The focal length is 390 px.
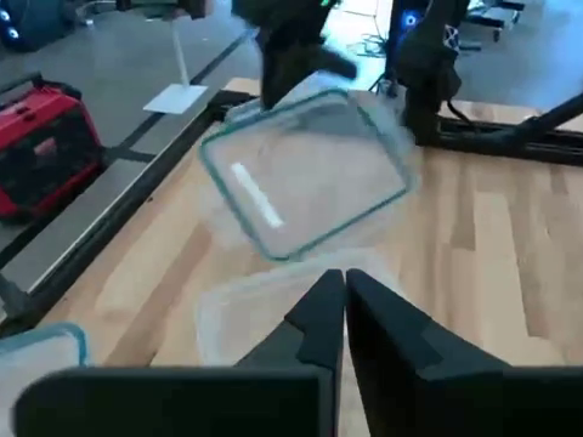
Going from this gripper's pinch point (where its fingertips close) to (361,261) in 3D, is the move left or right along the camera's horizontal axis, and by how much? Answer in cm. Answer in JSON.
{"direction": "right", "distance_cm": 7.1}

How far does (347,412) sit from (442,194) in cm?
35.3

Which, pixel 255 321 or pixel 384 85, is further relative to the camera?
pixel 384 85

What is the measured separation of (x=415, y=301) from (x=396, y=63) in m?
0.35

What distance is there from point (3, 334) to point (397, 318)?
495 millimetres

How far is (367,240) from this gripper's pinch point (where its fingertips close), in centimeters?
40.8

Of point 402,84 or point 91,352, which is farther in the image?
point 402,84

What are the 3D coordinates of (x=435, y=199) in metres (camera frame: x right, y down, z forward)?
(0.211, -0.028, 0.565)

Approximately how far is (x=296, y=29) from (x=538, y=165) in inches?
17.97

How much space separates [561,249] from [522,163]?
0.662ft

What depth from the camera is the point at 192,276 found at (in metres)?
0.48

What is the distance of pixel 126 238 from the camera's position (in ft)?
1.78

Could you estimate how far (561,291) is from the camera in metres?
0.43

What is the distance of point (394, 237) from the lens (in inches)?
20.09

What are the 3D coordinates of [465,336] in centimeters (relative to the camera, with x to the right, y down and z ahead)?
(18.0, 12.2, 39.3)

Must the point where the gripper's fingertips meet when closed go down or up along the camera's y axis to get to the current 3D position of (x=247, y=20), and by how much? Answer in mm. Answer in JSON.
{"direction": "up", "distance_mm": 215}

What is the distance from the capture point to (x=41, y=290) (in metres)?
0.47

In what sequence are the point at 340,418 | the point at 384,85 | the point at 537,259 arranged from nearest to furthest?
the point at 340,418 → the point at 537,259 → the point at 384,85

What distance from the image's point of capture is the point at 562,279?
43.9cm

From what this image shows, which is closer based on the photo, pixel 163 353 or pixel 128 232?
pixel 163 353

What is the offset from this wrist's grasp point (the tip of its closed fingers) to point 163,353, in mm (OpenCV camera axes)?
(-145, 117, 295)

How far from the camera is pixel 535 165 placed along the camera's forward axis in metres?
0.62

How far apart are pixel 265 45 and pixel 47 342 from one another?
36.2 centimetres

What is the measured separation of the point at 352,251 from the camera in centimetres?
49.4

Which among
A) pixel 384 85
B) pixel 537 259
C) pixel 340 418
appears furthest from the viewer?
pixel 384 85

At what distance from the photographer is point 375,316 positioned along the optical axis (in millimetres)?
75

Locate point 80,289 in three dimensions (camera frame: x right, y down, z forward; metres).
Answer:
(-0.250, 0.085, 0.478)
